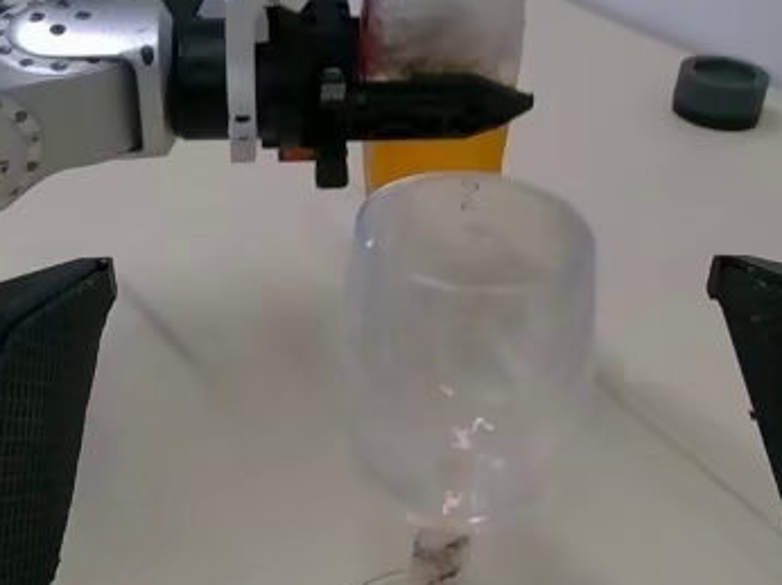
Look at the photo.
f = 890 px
> How much distance separates the camera from the small dark round cap at (719, 89)?
about 25.1 inches
> Edge to edge, how wide is the small dark round cap at (719, 89)?
about 2.4 inches
